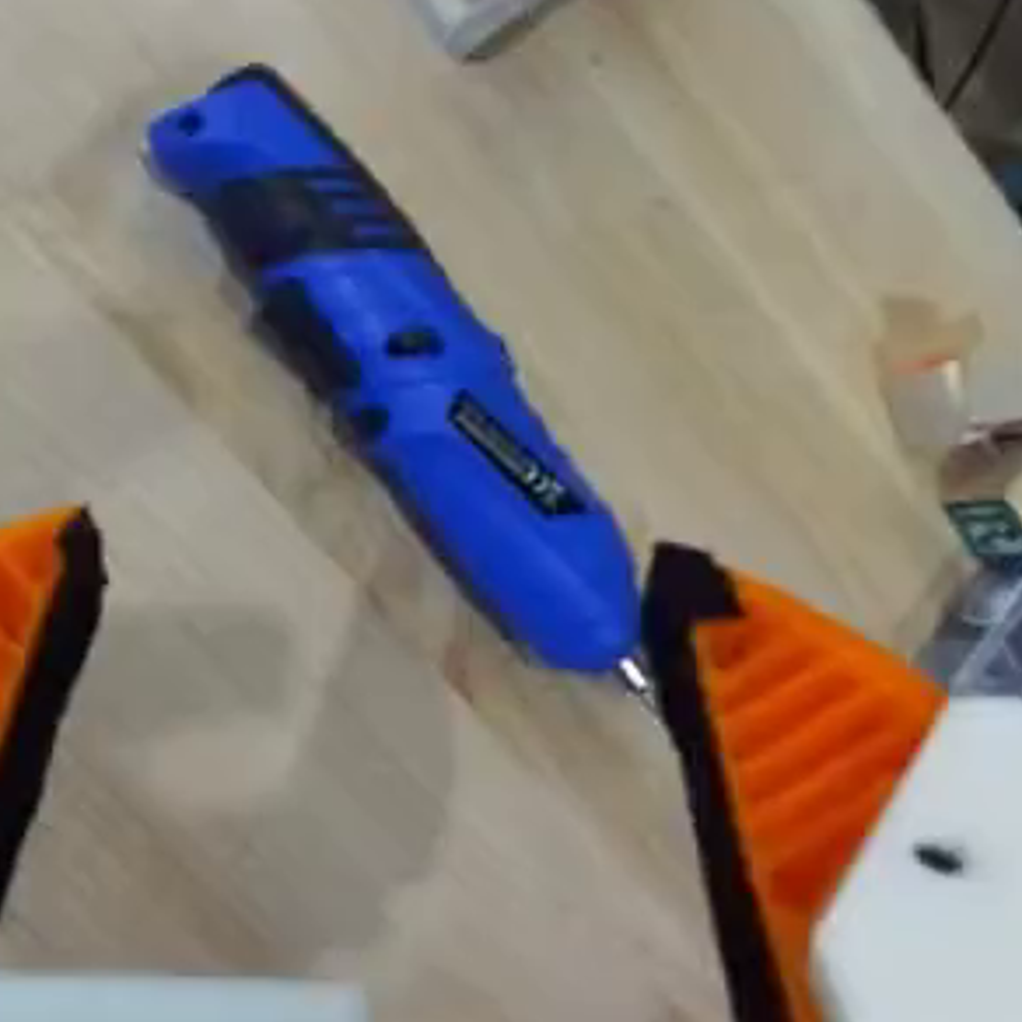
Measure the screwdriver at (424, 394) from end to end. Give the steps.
Real span ≈ 20.1 cm
Opposite edges: (193, 95), (632, 663)
Span in pixels = √((632 - 193)² + (663 - 95)²) = 718 px
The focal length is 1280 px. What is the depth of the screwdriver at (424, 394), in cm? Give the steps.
Distance = focal length · real span / span in pixels = 1280 · 20.1 / 718 = 35.8 cm
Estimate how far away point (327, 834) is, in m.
0.372
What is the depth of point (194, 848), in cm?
35.5
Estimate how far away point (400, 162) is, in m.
0.401
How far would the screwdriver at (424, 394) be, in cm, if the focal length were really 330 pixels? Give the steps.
Distance = focal length · real span / span in pixels = 330 · 20.1 / 718 = 9.2 cm
